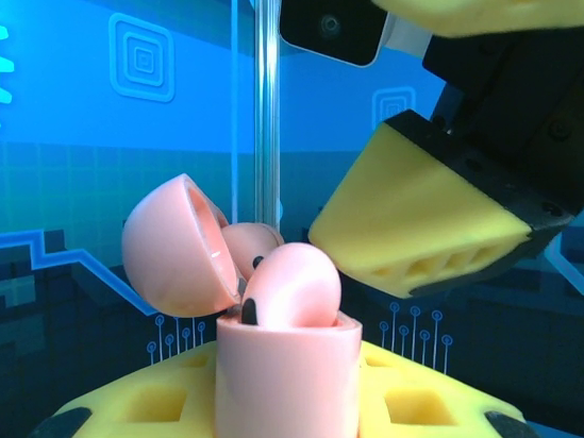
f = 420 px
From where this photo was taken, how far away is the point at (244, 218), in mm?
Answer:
830 mm.
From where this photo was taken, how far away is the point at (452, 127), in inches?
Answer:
6.0 in.
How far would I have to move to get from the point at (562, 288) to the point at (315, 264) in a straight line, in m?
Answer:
0.650 m.
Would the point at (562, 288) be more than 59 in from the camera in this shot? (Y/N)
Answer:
N.
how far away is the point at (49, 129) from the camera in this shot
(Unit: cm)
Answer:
50.7 cm.
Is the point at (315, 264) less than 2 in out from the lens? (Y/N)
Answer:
N.
